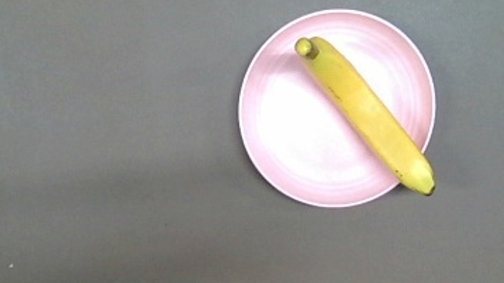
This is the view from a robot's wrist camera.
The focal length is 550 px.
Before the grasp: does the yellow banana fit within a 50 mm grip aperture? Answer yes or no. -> yes
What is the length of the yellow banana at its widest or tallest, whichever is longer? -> 193 mm
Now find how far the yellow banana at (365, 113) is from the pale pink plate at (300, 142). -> 81 mm
